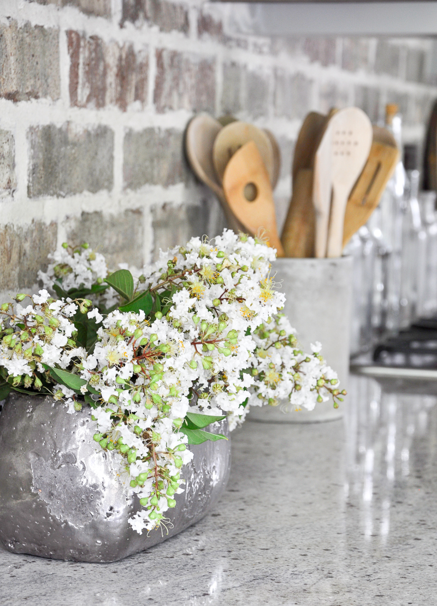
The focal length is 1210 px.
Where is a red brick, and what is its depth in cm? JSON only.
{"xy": [105, 72], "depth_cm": 110.2}
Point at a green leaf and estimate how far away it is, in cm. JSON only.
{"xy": [201, 436], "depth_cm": 88.5}
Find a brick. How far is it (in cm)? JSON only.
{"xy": [70, 160], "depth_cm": 105.6}
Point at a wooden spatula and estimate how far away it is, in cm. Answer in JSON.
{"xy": [345, 167], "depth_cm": 120.3}
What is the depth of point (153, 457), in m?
0.83
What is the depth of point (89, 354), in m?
0.88
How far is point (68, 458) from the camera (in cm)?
86.8
